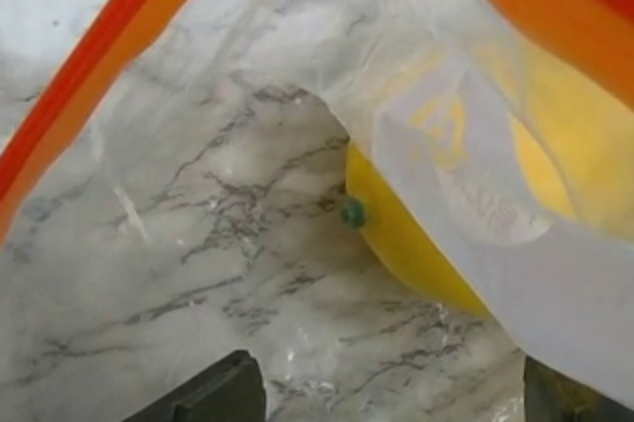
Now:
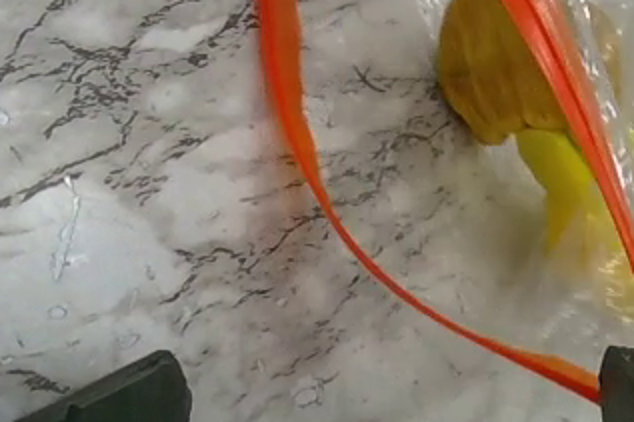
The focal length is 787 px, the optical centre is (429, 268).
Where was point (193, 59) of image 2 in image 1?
[321, 202]
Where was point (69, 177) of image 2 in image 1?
[193, 302]
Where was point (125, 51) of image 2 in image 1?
[265, 190]
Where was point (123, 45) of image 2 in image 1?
[264, 184]
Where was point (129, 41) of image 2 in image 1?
[270, 181]
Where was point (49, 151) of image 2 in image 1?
[181, 275]
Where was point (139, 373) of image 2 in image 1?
on the gripper
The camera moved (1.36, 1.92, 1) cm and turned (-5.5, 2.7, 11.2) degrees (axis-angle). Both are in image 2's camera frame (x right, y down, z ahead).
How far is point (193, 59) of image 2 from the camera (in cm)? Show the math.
Same point in image 1: (321, 202)
Lens distortion: small
Without the rotation = (321, 202) rotated by (5.5, -2.7, -11.2) degrees = (263, 151)
Parallax in y = 151 - 59 = 92 px
Pixels from centre = 151 - 268 = -117 px
Depth = (focal length * move down - pixels from centre * move ahead) / parallax = (787 * 1.92 - (-117) * 1) / 92 = (1511.04 - (-117)) / 92 = 1628.04 / 92 = 17.7 cm
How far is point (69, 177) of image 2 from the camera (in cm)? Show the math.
Same point in image 1: (193, 302)
Lens distortion: small
Without the rotation = (193, 302) rotated by (5.5, -2.7, -11.2) degrees = (157, 276)
Parallax in y = 276 - 177 = 99 px
Pixels from centre = 276 - 268 = 8 px
Depth = (focal length * move down - pixels from centre * move ahead) / parallax = (787 * 1.92 - 8 * 1) / 99 = (1511.04 - 8) / 99 = 1503.04 / 99 = 15.2 cm
